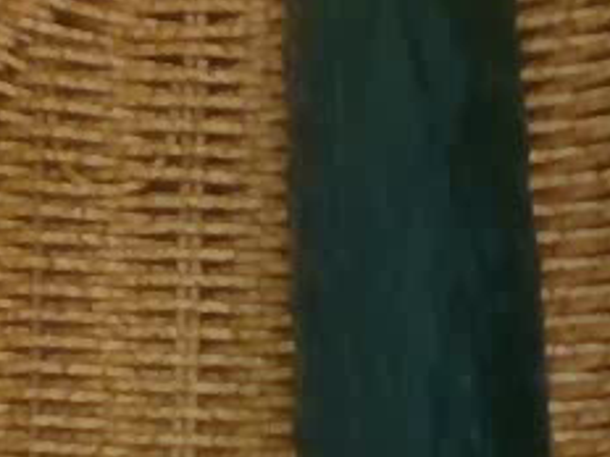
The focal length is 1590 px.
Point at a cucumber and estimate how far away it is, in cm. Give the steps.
Location: (422, 413)
Edges: (297, 343), (542, 333)
Size in the image = √((542 - 297)² + (343 - 333)²) = 245 px
True size ≈ 3.6 cm
Distance from the camera = focal length · true size / size in the image = 1590 · 3.6 / 245 = 23.4 cm
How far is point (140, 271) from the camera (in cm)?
31.4
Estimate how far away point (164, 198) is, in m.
0.31
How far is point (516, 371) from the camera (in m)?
0.23
